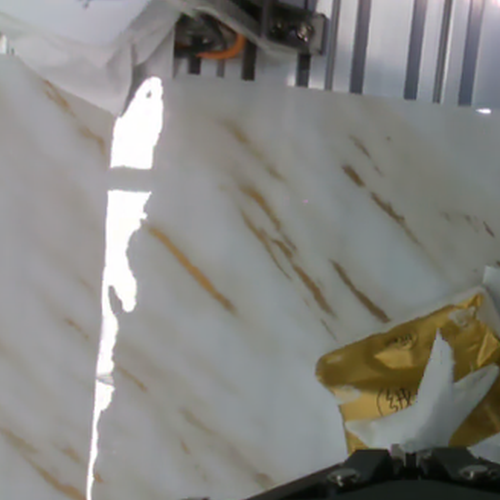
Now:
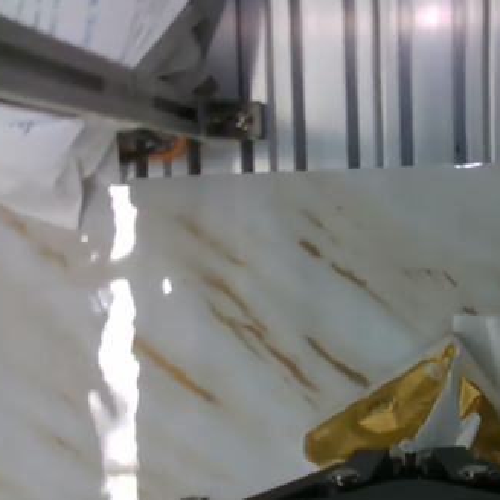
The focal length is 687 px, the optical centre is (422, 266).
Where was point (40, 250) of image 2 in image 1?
[80, 131]
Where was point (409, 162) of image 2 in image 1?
[466, 102]
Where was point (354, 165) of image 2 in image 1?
[410, 96]
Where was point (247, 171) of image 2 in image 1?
[301, 85]
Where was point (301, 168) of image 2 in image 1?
[355, 91]
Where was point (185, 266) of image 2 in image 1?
[223, 171]
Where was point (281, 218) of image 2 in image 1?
[327, 139]
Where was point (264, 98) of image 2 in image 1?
[329, 12]
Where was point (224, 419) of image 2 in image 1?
[238, 331]
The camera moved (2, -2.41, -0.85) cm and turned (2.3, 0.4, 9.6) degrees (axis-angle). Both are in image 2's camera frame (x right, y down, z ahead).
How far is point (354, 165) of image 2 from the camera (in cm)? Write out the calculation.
In image 1: (410, 96)
Lens distortion: small
Corrected for the turn = (410, 96) rotated by (-2.3, -0.4, -9.6) degrees = (380, 130)
Disparity in y = 130 - 165 = -35 px
Pixels from centre = 130 - 266 = -136 px
Depth = (focal length * move down - pixels from centre * move ahead) / disparity = (687 * (-2.41) - (-136) * (-0.85)) / (-35) = (-1655.67 - 115.6) / (-35) = -1771.27 / (-35) = 50.6 cm
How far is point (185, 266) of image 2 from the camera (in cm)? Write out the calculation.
In image 1: (223, 171)
Lens distortion: small
Corrected for the turn = (223, 171) rotated by (-2.3, -0.4, -9.6) degrees = (208, 233)
Disparity in y = 233 - 266 = -33 px
Pixels from centre = 233 - 266 = -33 px
Depth = (focal length * move down - pixels from centre * move ahead) / disparity = (687 * (-2.41) - (-33) * (-0.85)) / (-33) = (-1655.67 - 28.05) / (-33) = -1683.72 / (-33) = 51.0 cm
